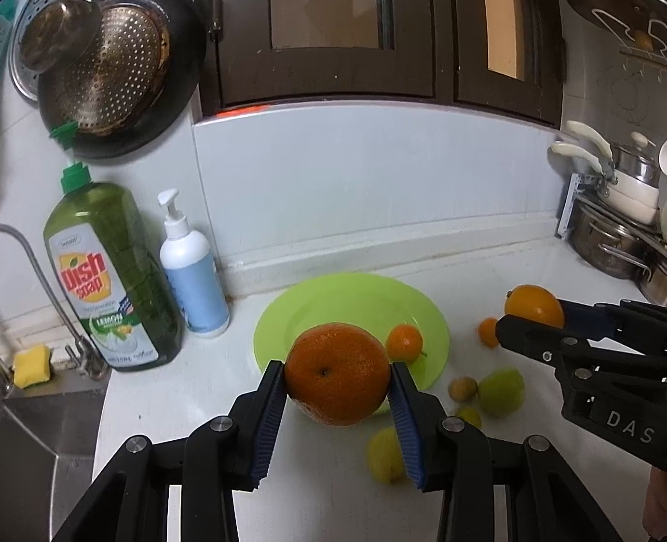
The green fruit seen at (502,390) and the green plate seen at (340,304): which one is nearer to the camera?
the green fruit
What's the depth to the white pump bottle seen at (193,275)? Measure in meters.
0.292 m
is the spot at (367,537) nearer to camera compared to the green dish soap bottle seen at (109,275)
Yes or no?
yes
